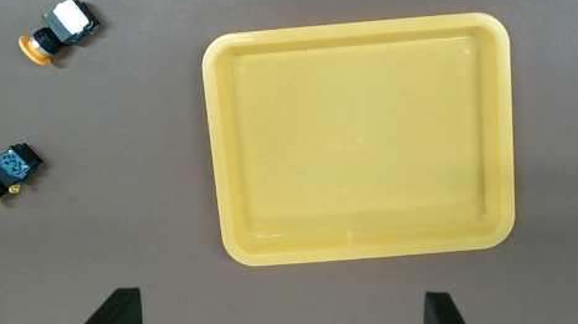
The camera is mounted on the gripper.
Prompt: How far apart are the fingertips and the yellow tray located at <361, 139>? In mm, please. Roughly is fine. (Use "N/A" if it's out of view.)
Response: Approximately 400 mm.

